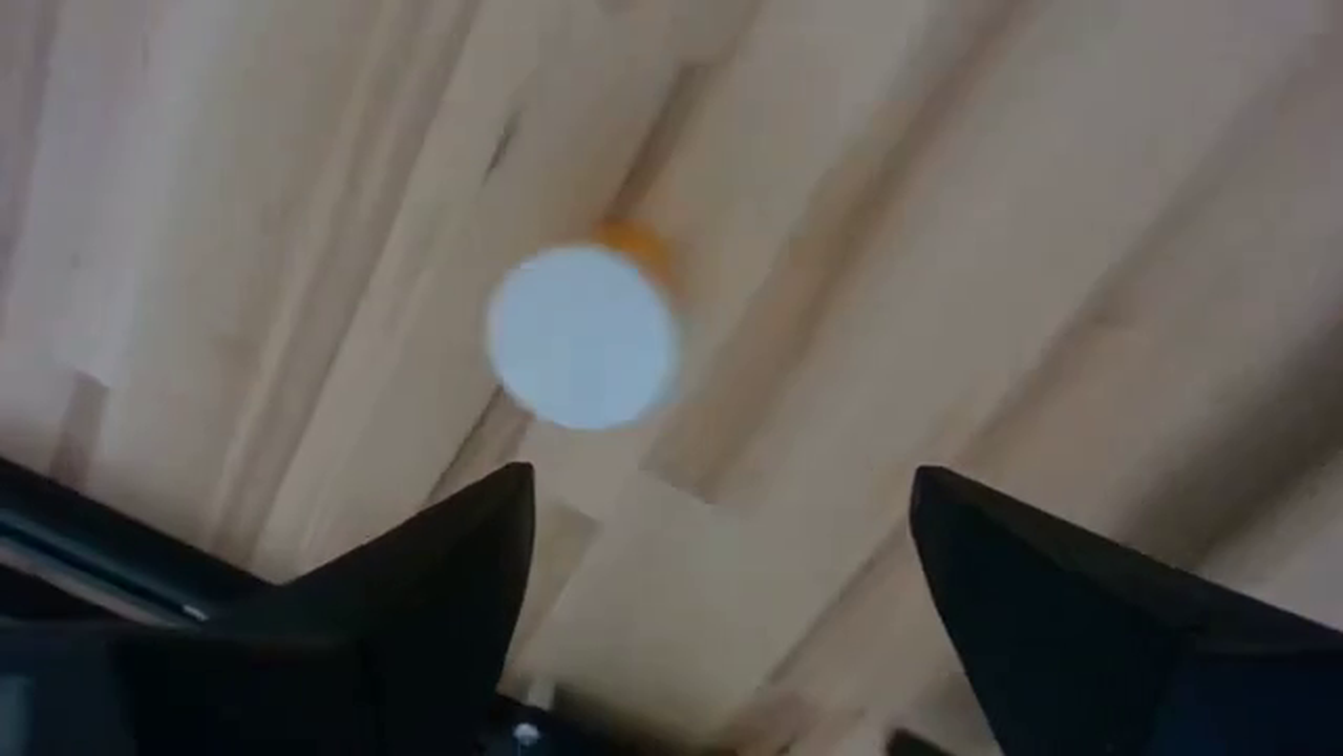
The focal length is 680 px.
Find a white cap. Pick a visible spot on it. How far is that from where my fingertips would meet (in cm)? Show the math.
Where the fingertips would meet: pixel (739, 503), depth ≈ 11.0 cm
White cap: pixel (580, 318), depth ≈ 16.0 cm
Forward = object depth - fingertip depth = 16.0 - 11.0 = 5.0 cm
Right of the fingertips ≈ -3.3 cm
Down from the fingertips ≈ -3.5 cm
Total distance = sqrt(forward^2 + right^2 + down^2) = sqrt(5.0^2 + (-3.3)^2 + (-3.5)^2) = 6.9 cm
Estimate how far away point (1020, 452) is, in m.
0.237
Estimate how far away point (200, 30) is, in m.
0.204
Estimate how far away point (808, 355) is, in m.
0.229
